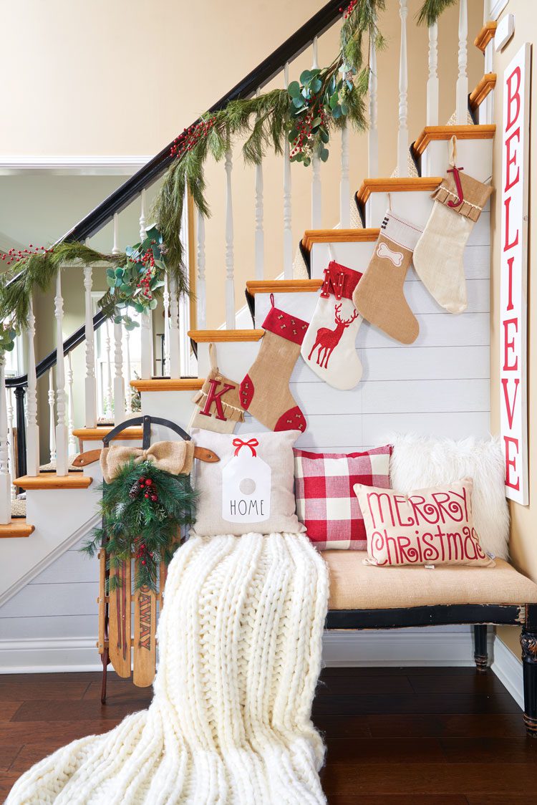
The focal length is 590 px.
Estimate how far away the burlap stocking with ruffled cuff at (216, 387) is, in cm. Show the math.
Edges: (212, 344), (196, 428)
Real size: about 31.4 cm
Size in pixels = sqrt((212 - 196)^2 + (428 - 344)^2) = 86 px
Distance from the camera = focal length * real size / size in pixels = 590 * 31.4 / 86 = 215.4 cm
